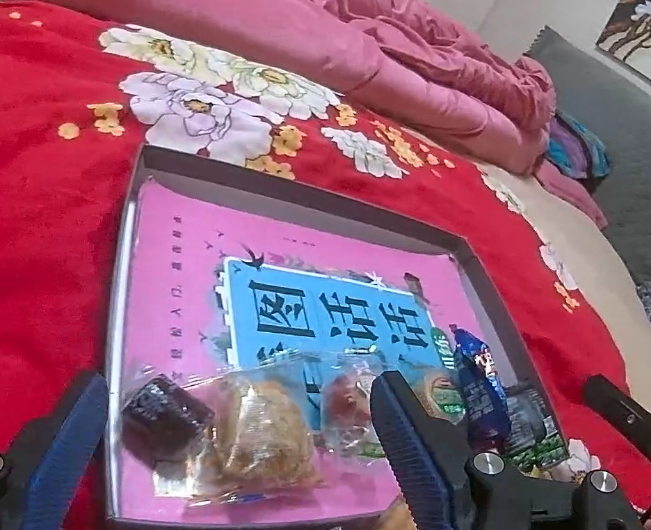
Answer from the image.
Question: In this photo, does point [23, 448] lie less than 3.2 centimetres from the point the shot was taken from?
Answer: no

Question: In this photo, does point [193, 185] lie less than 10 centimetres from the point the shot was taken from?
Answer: no

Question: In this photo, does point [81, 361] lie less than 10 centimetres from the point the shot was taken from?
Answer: no

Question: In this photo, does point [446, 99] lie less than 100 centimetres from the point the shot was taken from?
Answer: yes

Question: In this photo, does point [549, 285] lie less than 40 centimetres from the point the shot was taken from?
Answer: no

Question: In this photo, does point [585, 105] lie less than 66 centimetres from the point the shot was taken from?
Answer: no

